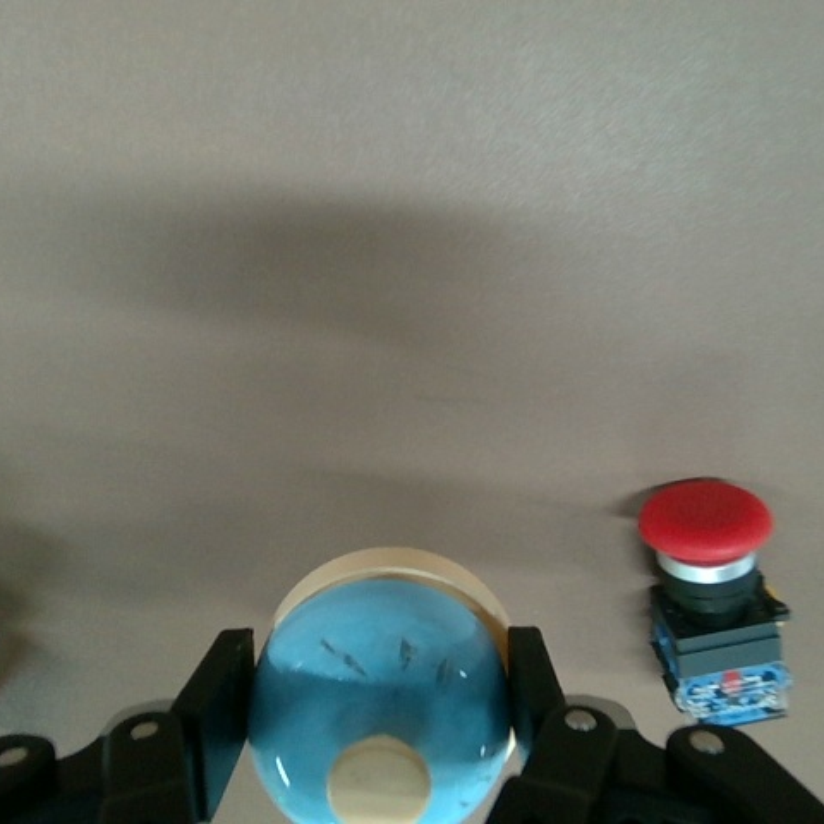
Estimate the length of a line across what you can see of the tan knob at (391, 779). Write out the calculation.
Physical size ≈ 1.9 cm
Endpoints: (328, 779), (430, 779)
Size in the image = 430 − 328 = 102 px
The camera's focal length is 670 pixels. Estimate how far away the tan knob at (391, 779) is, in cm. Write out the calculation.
Depth = focal length × physical size / size in the image = 670 × 1.9 / 102 = 12.5 cm
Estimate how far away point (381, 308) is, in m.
0.200
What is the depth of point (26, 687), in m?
0.253
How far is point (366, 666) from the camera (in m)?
0.130
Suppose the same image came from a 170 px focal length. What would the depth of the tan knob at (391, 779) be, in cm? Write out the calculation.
Depth = focal length × physical size / size in the image = 170 × 1.9 / 102 = 3.2 cm
